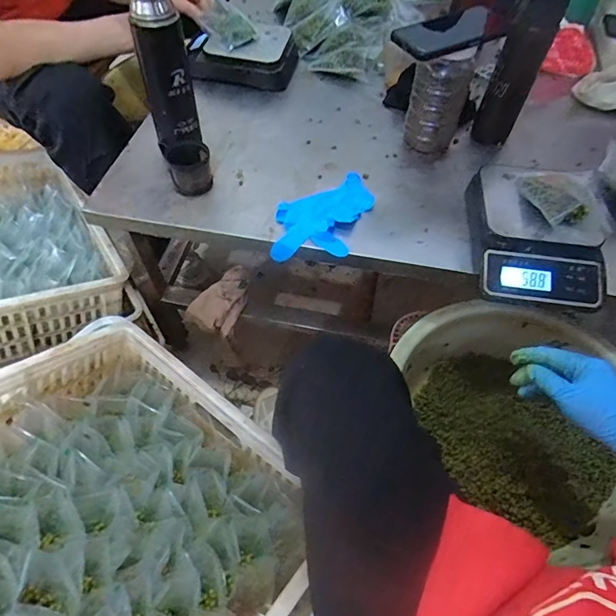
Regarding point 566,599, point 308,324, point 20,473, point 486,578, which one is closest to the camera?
point 566,599

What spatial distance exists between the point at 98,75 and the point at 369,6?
673 mm

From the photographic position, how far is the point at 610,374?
45.2cm

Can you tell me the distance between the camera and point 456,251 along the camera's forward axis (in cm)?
58.6

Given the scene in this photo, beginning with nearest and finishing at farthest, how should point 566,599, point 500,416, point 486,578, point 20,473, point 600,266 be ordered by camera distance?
point 566,599
point 486,578
point 20,473
point 600,266
point 500,416

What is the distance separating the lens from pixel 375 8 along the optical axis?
2.701ft

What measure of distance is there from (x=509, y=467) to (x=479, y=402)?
0.10 m

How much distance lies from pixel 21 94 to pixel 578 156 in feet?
3.07

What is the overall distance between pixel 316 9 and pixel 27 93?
1.890ft

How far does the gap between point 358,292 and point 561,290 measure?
566 millimetres

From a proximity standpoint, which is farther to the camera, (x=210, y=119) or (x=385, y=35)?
(x=385, y=35)

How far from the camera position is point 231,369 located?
94.9 centimetres

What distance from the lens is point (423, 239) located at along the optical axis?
60.7cm

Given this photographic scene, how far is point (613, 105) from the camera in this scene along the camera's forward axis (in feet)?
2.71

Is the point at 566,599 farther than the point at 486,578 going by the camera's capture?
No

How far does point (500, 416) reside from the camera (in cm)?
67.3

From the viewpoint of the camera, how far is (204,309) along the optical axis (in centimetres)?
79.7

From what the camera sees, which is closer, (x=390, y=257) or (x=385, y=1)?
(x=390, y=257)

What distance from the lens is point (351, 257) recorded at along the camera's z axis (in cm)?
58.9

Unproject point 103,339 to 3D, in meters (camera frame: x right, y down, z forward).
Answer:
(-0.304, 0.047, 0.646)

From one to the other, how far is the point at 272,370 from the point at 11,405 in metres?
0.52

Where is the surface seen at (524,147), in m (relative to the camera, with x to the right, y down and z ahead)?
(0.359, -0.265, 0.718)

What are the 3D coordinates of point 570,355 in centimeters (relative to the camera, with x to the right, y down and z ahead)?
(28.0, 5.0, 46.3)
